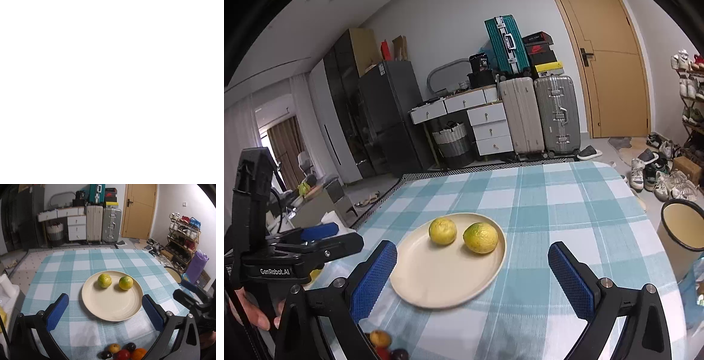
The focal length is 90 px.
[INFO] camera depth of the wooden door at 138,209: 176.1 cm.
[INFO] camera depth of the surface at 87,227: 145.5 cm.
[INFO] camera depth of the round cream ceramic plate at 111,308: 24.9 cm.
[INFO] camera depth of the surface at 74,279: 32.5 cm.
[INFO] camera depth of the surface at 93,341: 16.8 cm.
[INFO] camera depth of the surface at 116,328: 20.3 cm.
[INFO] the surface at 116,202 depth estimate: 132.1 cm.
